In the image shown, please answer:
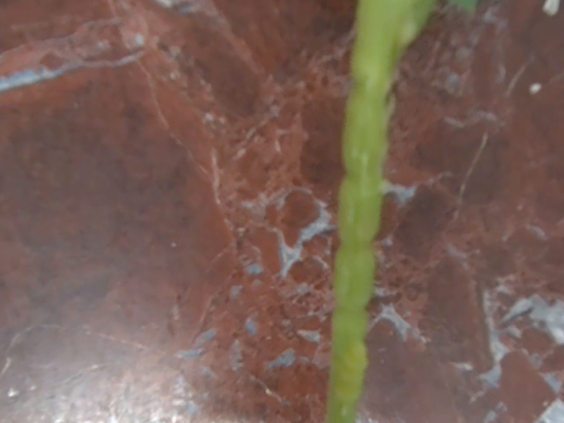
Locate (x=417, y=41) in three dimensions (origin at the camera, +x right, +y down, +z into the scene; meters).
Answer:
(0.027, -0.031, 0.092)

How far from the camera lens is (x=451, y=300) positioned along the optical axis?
10.0 cm

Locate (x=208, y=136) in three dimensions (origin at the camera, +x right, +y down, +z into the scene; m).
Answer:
(-0.014, -0.013, 0.096)

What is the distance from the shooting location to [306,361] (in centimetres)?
10.3

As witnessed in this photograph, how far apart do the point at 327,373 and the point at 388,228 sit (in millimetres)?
35

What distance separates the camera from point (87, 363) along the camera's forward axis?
4.08 inches

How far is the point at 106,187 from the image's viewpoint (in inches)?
3.86

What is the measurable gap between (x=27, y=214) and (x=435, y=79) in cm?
8.7

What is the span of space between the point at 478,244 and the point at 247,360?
5.8 cm

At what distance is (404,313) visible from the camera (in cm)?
10.1

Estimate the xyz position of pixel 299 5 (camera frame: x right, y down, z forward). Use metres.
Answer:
(0.004, -0.036, 0.092)

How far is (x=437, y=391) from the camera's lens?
103 millimetres

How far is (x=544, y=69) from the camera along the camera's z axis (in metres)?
0.093

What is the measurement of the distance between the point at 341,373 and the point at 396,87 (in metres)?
0.060

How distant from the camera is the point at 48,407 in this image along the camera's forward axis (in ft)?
0.346

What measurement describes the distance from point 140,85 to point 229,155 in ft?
0.067

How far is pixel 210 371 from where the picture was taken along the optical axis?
0.103 m

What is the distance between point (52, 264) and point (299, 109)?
0.197 ft
